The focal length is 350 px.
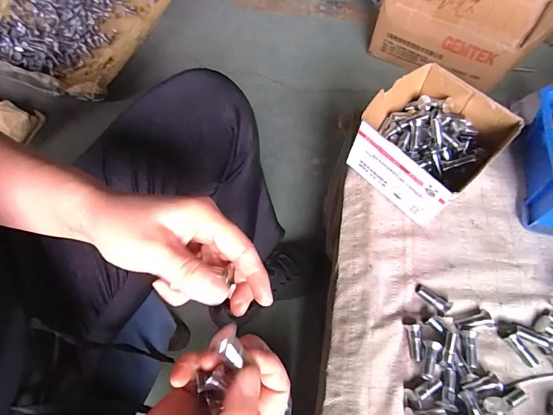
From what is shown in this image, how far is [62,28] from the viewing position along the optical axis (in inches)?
41.85

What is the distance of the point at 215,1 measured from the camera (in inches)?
45.48

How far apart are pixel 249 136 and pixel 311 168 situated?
0.427 metres

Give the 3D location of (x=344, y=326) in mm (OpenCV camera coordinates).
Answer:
(73, 129, 382)

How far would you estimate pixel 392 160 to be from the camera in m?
0.399

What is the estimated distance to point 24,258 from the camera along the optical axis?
37.5 centimetres

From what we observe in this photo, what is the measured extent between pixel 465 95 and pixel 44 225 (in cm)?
46.7

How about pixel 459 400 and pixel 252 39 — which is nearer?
pixel 459 400

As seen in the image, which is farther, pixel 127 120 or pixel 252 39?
pixel 252 39

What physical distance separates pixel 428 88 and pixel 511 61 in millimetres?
581

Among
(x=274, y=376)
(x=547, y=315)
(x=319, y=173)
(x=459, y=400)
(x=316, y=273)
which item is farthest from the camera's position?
(x=319, y=173)

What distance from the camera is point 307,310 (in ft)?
2.195

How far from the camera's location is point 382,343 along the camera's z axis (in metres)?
0.362

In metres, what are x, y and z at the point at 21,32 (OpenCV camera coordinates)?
(-0.747, -0.514, 1.033)

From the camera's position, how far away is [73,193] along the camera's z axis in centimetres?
23.0

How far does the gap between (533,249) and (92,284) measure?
0.514 metres

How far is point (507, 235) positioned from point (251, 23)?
0.980m

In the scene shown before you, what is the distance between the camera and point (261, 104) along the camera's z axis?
94.9 centimetres

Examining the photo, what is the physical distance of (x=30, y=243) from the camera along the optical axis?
14.68 inches

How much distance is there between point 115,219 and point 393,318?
0.297 metres

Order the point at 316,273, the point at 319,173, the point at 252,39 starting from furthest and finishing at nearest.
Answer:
the point at 252,39 > the point at 319,173 > the point at 316,273

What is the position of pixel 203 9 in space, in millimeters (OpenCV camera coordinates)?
(-233, -630, 1123)

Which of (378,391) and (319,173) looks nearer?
(378,391)
